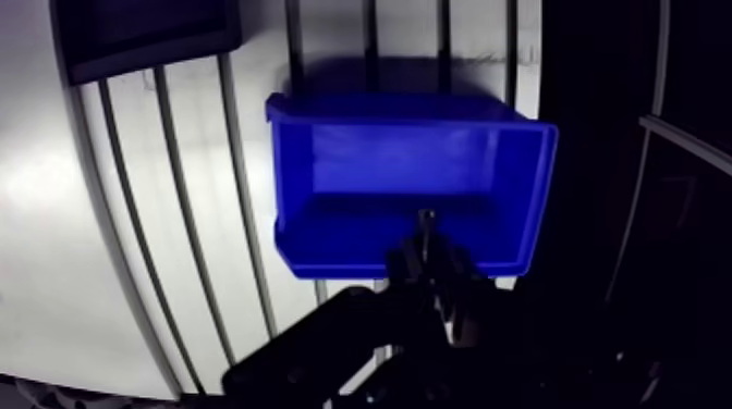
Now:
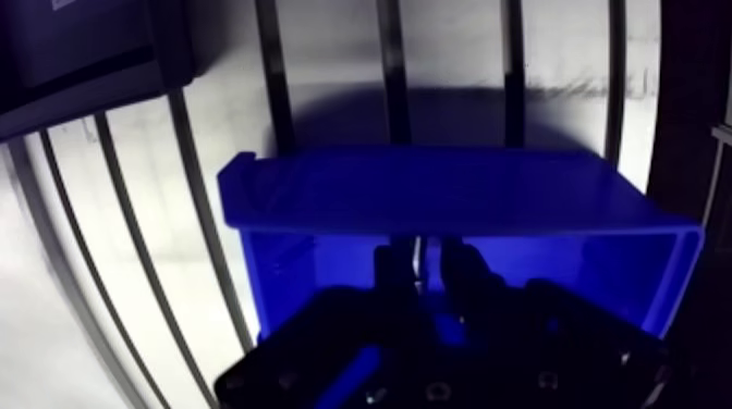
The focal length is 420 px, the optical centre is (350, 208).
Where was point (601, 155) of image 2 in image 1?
[503, 101]
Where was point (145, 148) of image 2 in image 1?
[194, 93]
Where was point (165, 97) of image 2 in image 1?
[214, 57]
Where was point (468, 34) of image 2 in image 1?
[416, 24]
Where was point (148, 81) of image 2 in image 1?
[219, 42]
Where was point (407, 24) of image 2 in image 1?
[379, 17]
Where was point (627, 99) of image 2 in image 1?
[519, 65]
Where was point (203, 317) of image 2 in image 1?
[221, 227]
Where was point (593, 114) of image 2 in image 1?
[496, 75]
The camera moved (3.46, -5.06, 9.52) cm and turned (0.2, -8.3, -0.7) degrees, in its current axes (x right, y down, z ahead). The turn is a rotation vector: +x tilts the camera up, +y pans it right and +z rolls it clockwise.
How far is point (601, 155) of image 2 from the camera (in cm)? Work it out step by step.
Same point in image 1: (503, 101)
Lens distortion: too large to triangulate
Depth ≈ 16.8 cm
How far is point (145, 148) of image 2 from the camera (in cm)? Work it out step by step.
Same point in image 1: (194, 93)
Lens distortion: too large to triangulate
Depth ≈ 19.1 cm
